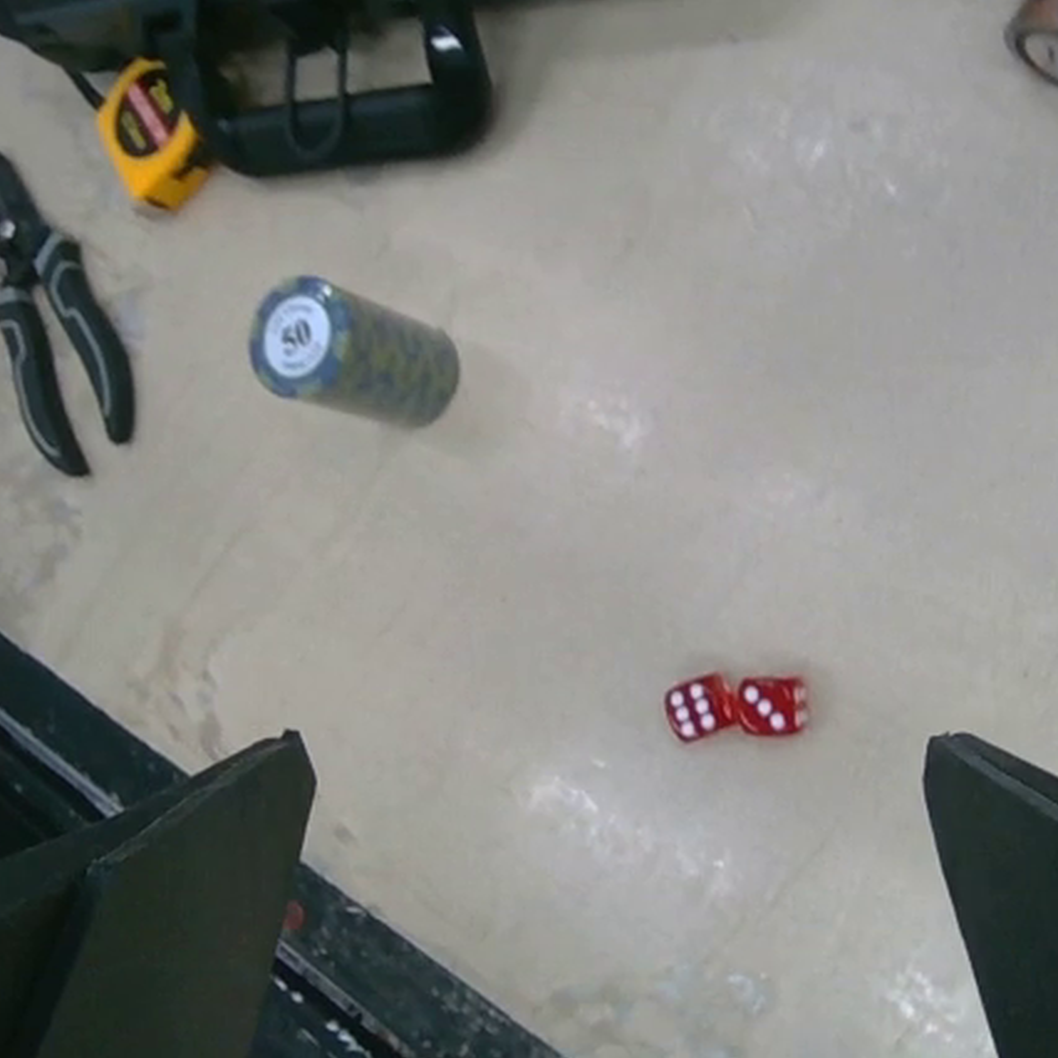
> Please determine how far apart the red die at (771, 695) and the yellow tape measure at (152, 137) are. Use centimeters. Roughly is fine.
34 cm
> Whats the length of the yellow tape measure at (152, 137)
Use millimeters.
60 mm
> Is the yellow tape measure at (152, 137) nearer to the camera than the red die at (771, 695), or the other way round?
The red die
